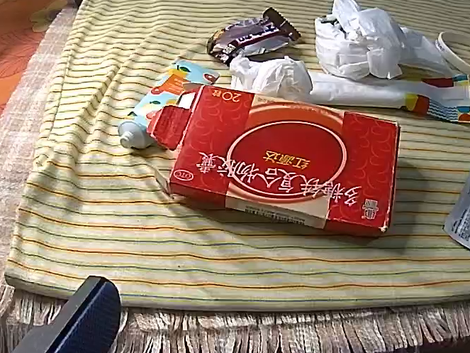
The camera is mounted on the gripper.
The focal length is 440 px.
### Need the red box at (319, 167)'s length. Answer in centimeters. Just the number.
14.2

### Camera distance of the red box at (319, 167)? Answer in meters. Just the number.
0.248

